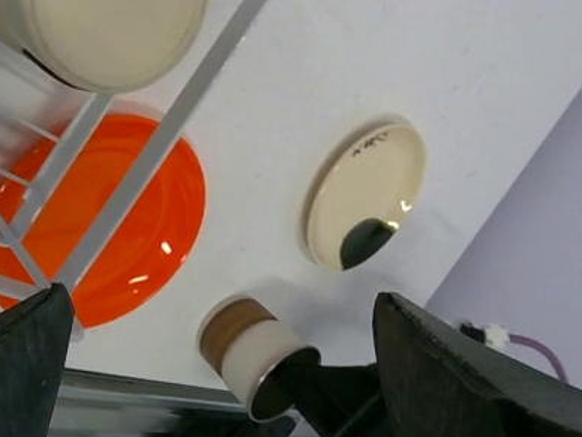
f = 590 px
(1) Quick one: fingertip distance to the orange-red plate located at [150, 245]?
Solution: 26.8 centimeters, roughly.
